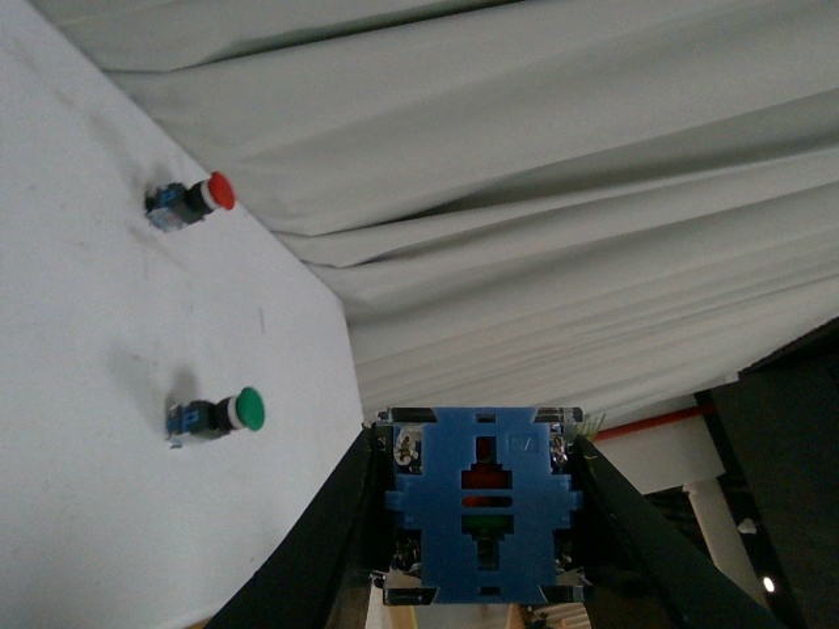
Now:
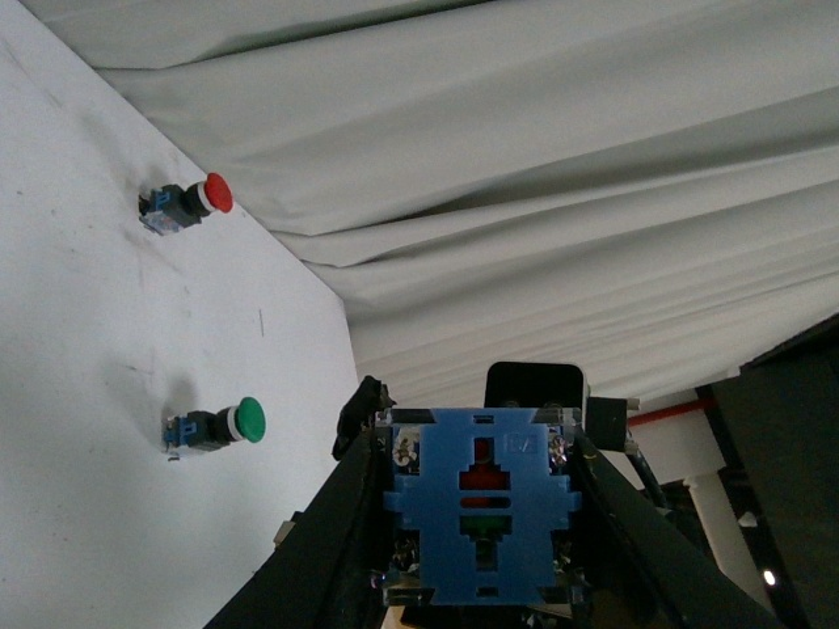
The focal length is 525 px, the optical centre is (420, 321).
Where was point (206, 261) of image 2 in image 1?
[209, 258]
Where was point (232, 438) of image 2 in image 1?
[232, 426]
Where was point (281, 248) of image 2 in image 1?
[281, 248]
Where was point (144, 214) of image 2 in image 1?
[150, 210]
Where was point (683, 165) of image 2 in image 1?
[676, 169]
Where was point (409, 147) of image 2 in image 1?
[407, 149]
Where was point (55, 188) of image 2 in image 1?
[66, 183]
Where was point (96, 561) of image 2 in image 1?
[101, 540]
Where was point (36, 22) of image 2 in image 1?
[49, 26]
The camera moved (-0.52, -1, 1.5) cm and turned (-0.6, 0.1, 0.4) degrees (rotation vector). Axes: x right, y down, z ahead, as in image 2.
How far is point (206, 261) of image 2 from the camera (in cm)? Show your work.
Match in image 1: (209, 258)
Lens distortion: small
With the camera's turn undone = (209, 258) rotated by (0.6, -0.1, -0.4) degrees = (207, 254)
Parallax in y = 254 - 261 = -7 px, too small to triangulate
Depth ≈ 56.5 cm
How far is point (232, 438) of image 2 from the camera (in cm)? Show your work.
Match in image 1: (232, 426)
Lens distortion: small
With the camera's turn undone = (232, 426) rotated by (0.6, -0.1, -0.4) degrees = (232, 422)
Parallax in y = 422 - 438 = -16 px
Pixels from centre = 422 - 321 = 101 px
Depth = (focal length · move down - pixels from centre · move ahead) / parallax = (525 · (-1) - 101 · 1.5) / (-16) = (-525 - 151.5) / (-16) = -676.5 / (-16) = 42.3 cm
